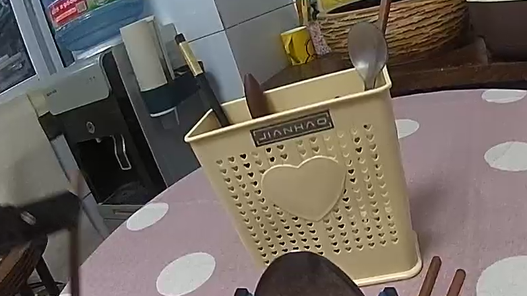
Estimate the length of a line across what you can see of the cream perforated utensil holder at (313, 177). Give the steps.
Physical size: about 13.0 cm
Opposite edges: (220, 201), (402, 169)
Apparent size = sqrt((402 - 220)^2 + (201 - 169)^2) = 185 px
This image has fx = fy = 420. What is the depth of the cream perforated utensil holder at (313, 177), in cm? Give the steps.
Depth = focal length * physical size / apparent size = 420 * 13.0 / 185 = 29.5 cm
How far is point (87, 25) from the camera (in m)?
0.86
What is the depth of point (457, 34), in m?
0.85
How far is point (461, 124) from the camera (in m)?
0.53
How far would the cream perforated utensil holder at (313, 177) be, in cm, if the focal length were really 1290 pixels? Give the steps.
Depth = focal length * physical size / apparent size = 1290 * 13.0 / 185 = 90.6 cm
